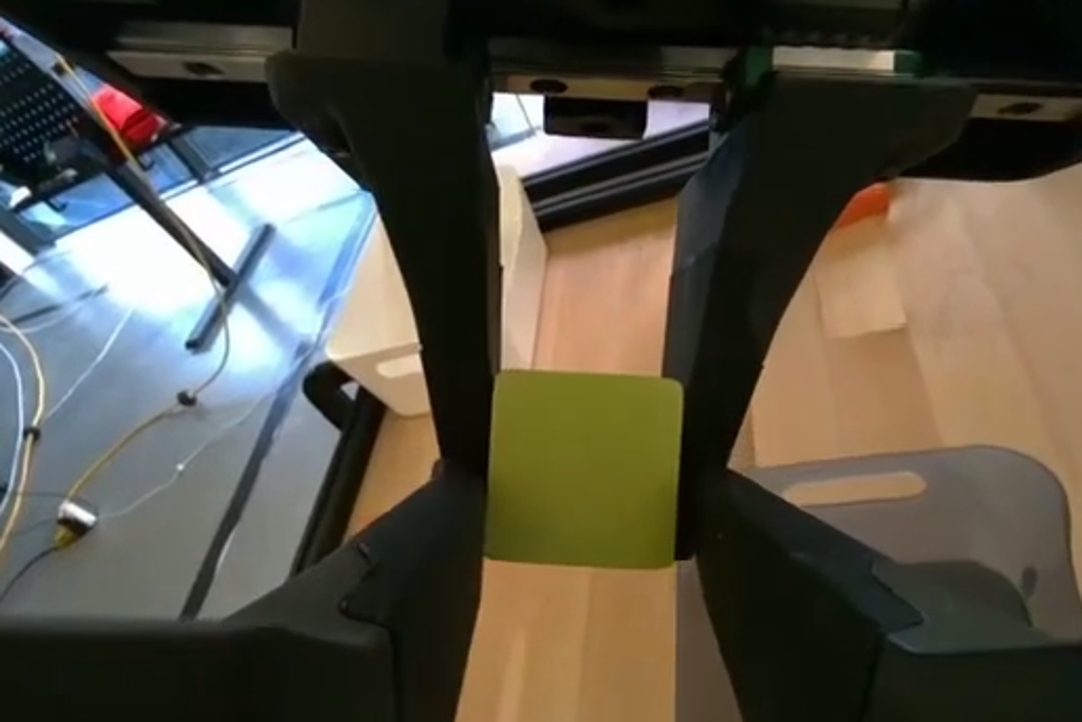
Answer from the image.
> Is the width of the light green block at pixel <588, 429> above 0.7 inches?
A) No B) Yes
B
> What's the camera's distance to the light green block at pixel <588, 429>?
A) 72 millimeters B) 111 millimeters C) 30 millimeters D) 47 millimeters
B
